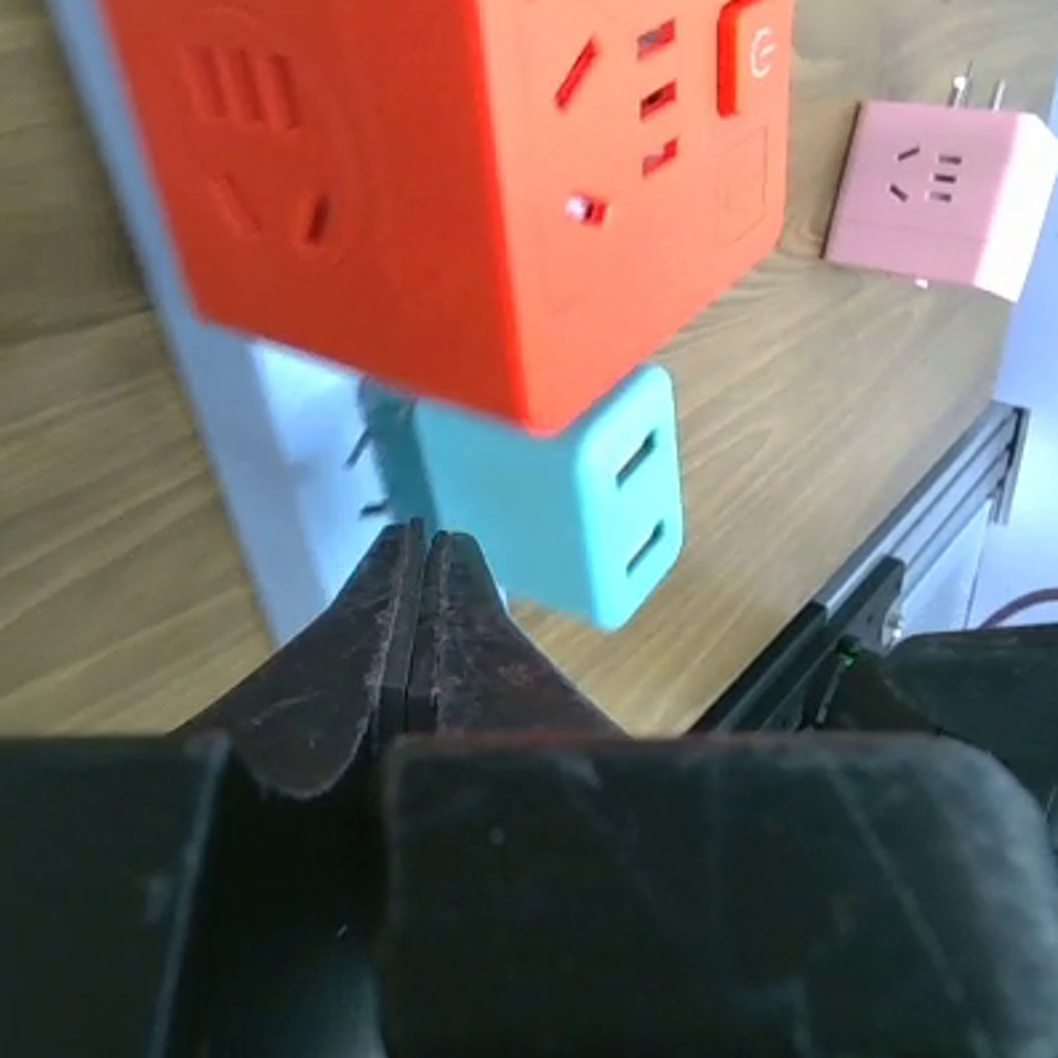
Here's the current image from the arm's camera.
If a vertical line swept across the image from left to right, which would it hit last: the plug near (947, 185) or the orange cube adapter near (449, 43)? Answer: The plug.
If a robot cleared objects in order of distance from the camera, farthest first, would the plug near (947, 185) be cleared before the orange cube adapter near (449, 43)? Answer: Yes.
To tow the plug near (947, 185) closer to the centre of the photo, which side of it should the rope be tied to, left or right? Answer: Left.
